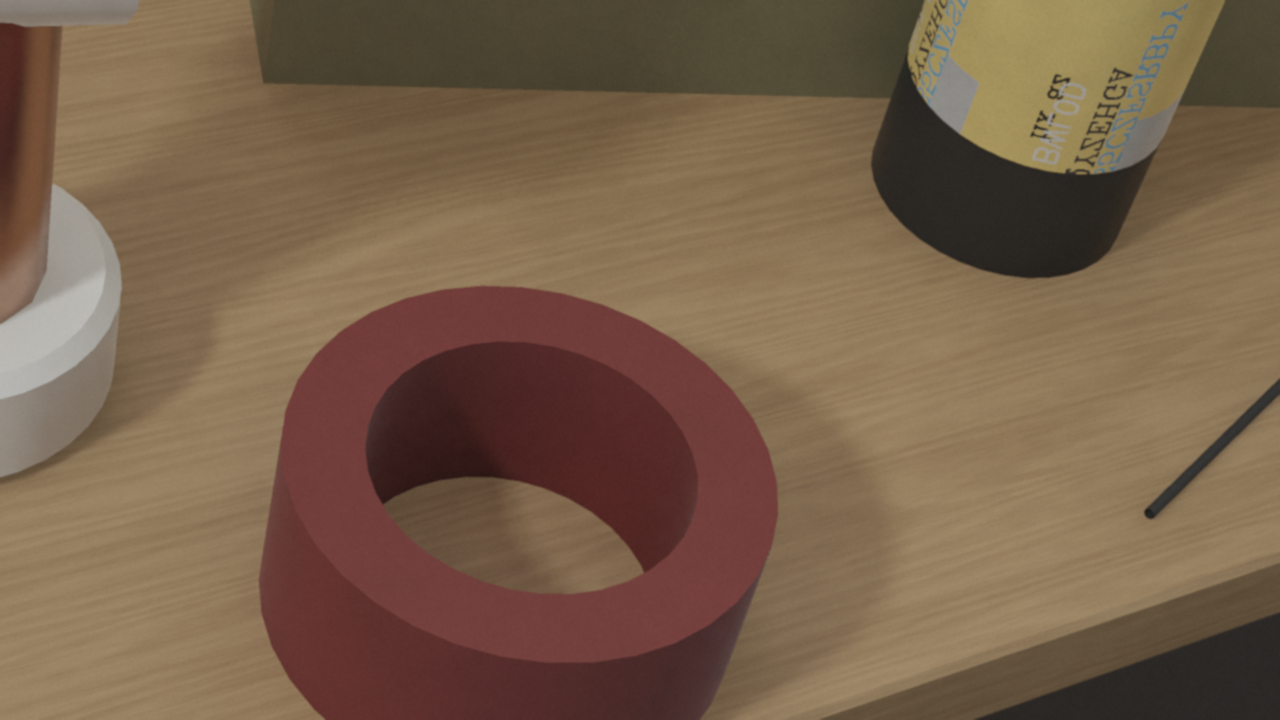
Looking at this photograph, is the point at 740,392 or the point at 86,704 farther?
the point at 740,392

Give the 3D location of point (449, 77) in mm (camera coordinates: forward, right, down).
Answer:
(750, -54, -81)

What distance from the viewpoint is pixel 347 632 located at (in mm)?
566

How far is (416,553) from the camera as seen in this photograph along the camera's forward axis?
56.5cm

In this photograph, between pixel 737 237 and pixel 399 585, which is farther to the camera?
pixel 737 237

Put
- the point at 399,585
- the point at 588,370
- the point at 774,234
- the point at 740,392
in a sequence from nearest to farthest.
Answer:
the point at 399,585
the point at 588,370
the point at 740,392
the point at 774,234

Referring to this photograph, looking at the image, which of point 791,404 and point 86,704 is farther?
point 791,404

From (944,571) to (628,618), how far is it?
0.124 m

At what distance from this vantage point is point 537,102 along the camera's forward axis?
0.756m

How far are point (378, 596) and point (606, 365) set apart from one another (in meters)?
0.093

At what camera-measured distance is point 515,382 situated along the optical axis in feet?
2.057

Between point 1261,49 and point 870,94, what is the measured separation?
0.125 m

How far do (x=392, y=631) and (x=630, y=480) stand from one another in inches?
3.78

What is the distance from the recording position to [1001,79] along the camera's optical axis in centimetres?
70.3

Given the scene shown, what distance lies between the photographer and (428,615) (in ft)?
1.818

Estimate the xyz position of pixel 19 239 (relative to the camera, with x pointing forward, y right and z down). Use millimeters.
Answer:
(592, -140, -27)

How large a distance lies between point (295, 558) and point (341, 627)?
0.76 inches

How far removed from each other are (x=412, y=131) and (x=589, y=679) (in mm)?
227

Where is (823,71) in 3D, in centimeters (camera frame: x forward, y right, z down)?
(77.8, 5.4, -8.5)

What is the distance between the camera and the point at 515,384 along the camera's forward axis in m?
0.628

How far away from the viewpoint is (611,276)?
0.711m

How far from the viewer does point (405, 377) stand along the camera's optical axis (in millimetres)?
605

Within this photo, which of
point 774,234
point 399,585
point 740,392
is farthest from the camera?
point 774,234
